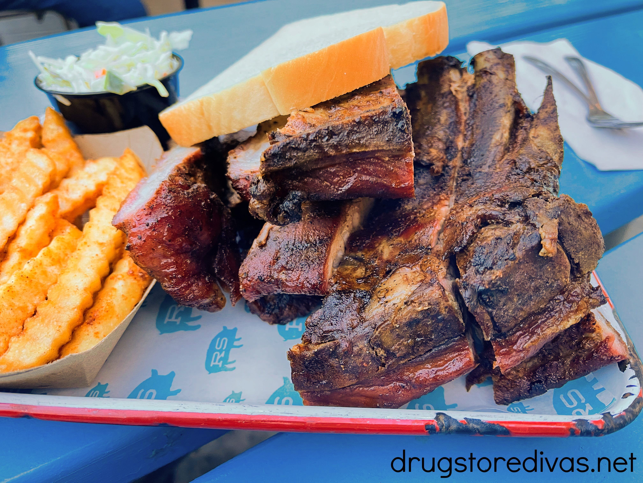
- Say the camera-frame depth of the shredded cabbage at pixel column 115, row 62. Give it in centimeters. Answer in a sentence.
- The shredded cabbage at pixel column 115, row 62 lies at roughly 25.8 cm from the camera.
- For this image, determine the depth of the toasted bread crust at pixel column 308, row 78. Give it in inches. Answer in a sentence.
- The toasted bread crust at pixel column 308, row 78 is at a depth of 7.3 in.
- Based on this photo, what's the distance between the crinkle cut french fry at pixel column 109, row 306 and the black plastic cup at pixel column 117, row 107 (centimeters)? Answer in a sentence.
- As the crow flies, the crinkle cut french fry at pixel column 109, row 306 to the black plastic cup at pixel column 117, row 107 is 11.5 cm.
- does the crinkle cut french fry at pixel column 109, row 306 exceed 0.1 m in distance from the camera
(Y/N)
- Y
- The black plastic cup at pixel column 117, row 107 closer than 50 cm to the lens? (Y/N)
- Y
